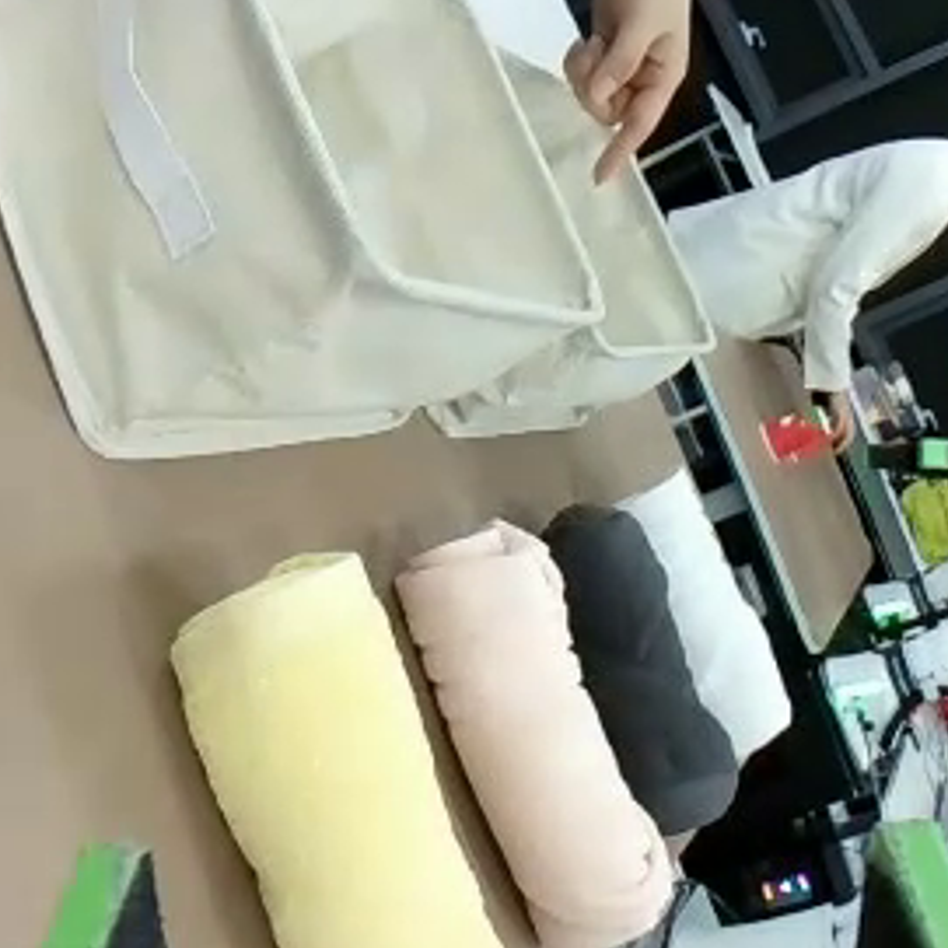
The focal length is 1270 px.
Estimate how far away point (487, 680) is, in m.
0.594
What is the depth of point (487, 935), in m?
0.443
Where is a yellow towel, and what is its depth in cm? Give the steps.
Pixel: (358, 844)
Opposite edges: (259, 897), (453, 826)
Size in the image = sqrt((453 - 259)^2 + (897 - 826)^2) = 207 px
Real size ≈ 7.4 cm
Depth = focal length * real size / size in the image = 1270 * 7.4 / 207 = 45.4 cm
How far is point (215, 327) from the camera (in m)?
0.439
